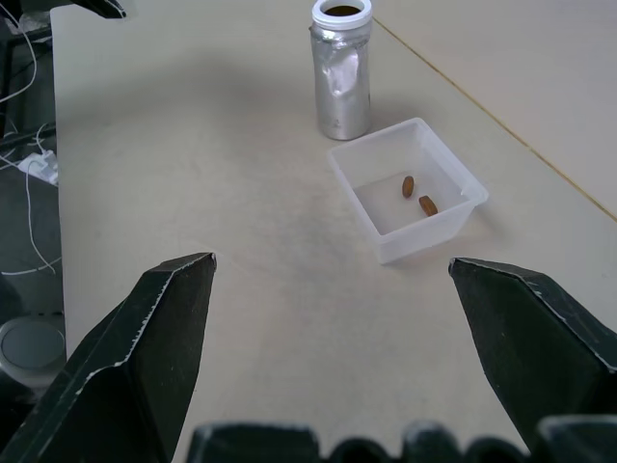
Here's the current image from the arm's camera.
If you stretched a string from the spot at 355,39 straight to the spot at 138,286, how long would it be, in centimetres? about 27cm
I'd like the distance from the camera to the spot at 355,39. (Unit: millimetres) about 286mm
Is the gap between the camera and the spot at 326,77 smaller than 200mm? no
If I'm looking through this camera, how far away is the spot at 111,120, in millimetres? about 401mm
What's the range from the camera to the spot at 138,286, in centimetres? about 7cm
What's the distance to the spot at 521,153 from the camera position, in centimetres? about 31cm
